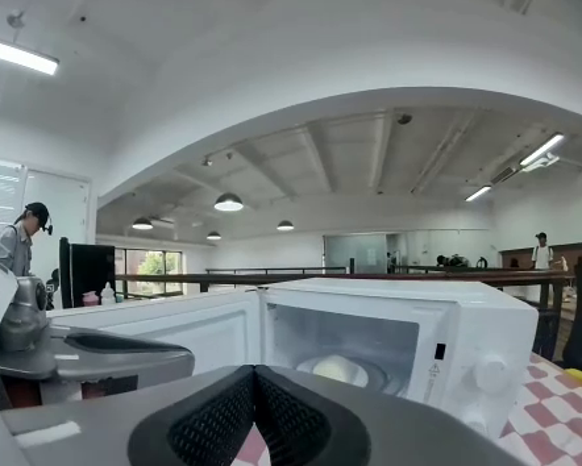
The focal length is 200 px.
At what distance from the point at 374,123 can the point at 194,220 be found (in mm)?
5272

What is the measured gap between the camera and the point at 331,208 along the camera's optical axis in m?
6.249

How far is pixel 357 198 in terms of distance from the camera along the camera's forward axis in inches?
242.97

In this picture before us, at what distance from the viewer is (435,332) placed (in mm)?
213

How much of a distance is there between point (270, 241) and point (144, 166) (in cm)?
455.9

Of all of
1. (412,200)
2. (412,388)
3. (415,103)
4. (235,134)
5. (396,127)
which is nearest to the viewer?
(412,388)

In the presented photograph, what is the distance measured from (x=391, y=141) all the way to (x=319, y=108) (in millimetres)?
3461

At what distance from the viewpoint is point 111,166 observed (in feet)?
7.634

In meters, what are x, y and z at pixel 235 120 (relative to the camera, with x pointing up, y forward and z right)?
(0.990, 1.598, -0.451)

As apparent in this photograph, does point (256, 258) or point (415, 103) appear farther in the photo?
point (256, 258)

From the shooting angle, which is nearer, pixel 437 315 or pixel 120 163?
pixel 437 315

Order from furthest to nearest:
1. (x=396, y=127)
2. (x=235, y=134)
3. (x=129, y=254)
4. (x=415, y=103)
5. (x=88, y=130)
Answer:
(x=129, y=254), (x=396, y=127), (x=88, y=130), (x=235, y=134), (x=415, y=103)

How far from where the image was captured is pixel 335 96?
4.465 ft

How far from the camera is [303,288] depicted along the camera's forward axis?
0.371m

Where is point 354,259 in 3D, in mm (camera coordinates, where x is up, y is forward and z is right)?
(-780, 5950, 1936)

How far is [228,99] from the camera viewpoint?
5.505ft

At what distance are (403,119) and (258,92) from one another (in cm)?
210.0

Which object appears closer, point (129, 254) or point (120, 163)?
point (120, 163)

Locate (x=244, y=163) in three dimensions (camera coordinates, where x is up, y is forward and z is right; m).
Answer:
(1.632, 4.495, -1.046)

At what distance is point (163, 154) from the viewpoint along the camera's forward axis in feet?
6.107

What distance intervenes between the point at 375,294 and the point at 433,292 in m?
0.085

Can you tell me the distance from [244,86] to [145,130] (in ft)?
5.015

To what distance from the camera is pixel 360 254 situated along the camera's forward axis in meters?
5.947
